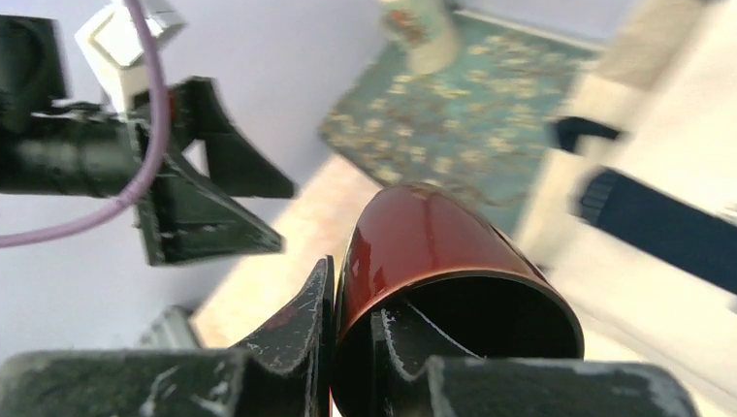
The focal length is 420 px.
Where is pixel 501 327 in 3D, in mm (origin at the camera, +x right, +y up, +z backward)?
(44, -39, -138)

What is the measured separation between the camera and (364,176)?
0.656m

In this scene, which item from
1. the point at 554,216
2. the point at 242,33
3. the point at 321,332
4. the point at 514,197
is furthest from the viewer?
the point at 242,33

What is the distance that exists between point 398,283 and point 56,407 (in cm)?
7.5

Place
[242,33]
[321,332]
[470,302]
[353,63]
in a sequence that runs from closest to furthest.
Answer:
1. [321,332]
2. [470,302]
3. [242,33]
4. [353,63]

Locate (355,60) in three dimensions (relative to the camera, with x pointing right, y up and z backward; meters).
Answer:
(-0.023, 0.255, -0.723)

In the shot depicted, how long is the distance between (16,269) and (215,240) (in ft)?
1.508

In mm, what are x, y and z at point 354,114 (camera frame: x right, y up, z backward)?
(-24, 160, -721)

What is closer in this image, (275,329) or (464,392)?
(464,392)

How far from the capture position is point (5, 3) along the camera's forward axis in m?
0.418

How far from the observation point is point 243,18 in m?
0.570

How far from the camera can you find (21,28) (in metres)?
0.254

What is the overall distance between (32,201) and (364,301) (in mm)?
597

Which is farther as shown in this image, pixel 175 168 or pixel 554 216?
pixel 554 216

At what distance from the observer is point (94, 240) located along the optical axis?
59.4 centimetres

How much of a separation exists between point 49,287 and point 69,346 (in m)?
0.125

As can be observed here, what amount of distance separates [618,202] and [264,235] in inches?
8.79

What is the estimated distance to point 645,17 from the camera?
1.135 ft

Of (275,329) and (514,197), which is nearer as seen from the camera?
(275,329)

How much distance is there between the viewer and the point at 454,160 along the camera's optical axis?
0.581 metres

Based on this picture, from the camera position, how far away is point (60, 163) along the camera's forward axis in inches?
10.60

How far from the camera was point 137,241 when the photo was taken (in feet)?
2.095

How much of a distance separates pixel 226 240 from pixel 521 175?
382 millimetres
